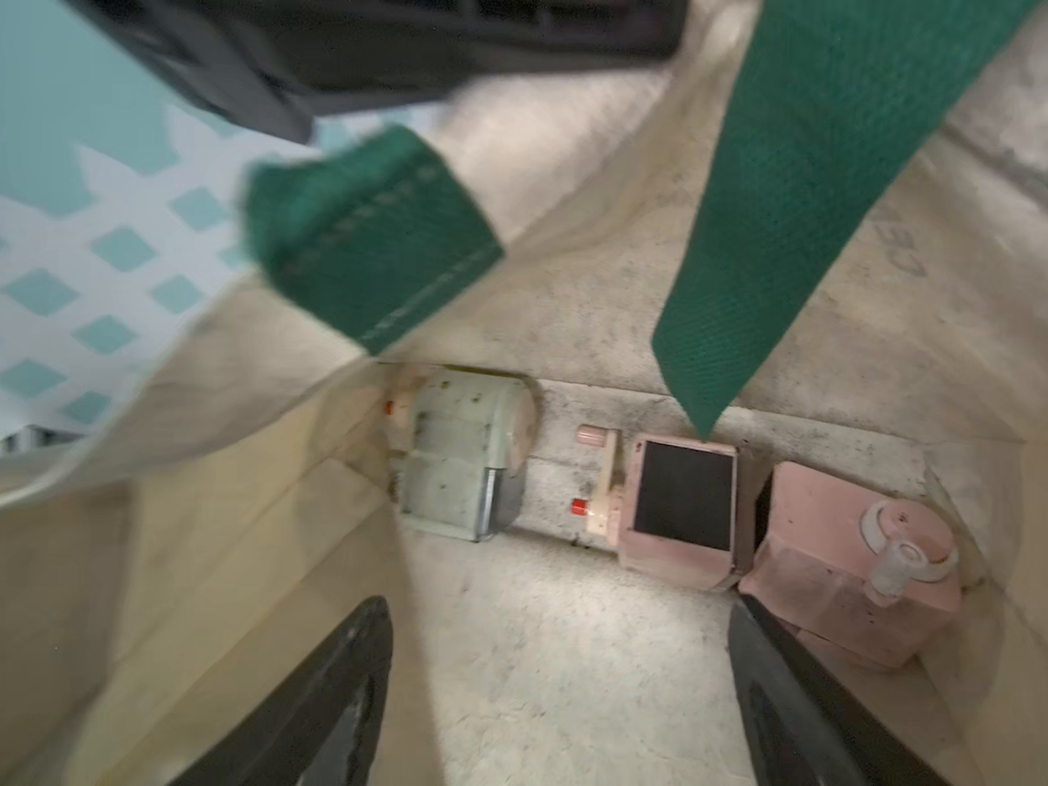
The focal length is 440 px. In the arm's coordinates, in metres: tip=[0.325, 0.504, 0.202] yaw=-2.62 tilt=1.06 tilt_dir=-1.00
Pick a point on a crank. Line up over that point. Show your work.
Crank: at (855, 564)
Spot straight below the gripper: (594, 676)
Offset right in the image ≈ 0.118 m
Offset up in the image ≈ 0.036 m
Image right, in the arm's axes = (cos(yaw), sin(yaw)) = (cos(-2.62), sin(-2.62)) = (-0.867, -0.498)
Image up, in the arm's axes = (-sin(yaw), cos(yaw)) = (0.498, -0.867)
Move = offset right × image right + offset up × image up = 0.118 × (-0.867, -0.498) + 0.036 × (0.498, -0.867) = (-0.084, -0.090) m
New position = tip + move = (0.325, 0.504) + (-0.084, -0.090) = (0.241, 0.414) m
Length of the move = √((-0.084)² + (-0.090)²) = 0.123 m
Lined up to begin with (within 0.02 m)? 0.123 ≥ 0.02, so no
